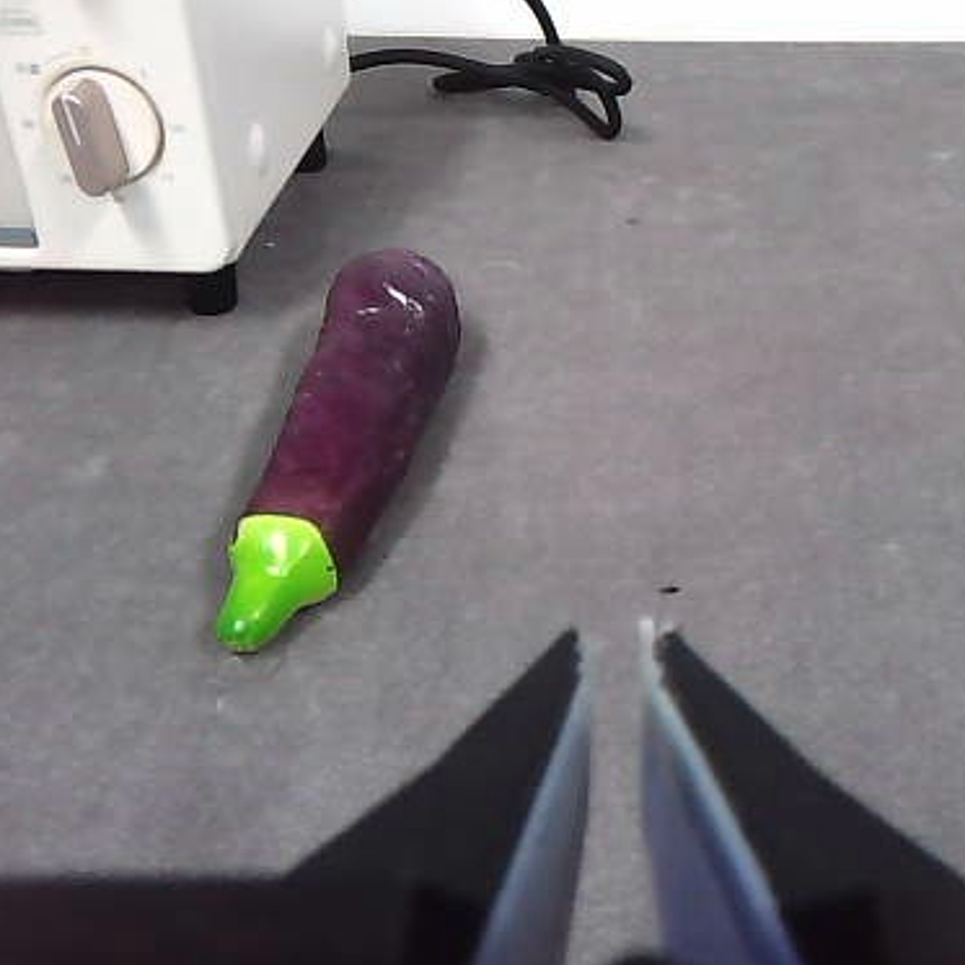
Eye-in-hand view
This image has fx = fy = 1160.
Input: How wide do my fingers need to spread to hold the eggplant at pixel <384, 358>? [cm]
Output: 3.5 centimetres
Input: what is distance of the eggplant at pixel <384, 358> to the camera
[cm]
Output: 34.1 centimetres
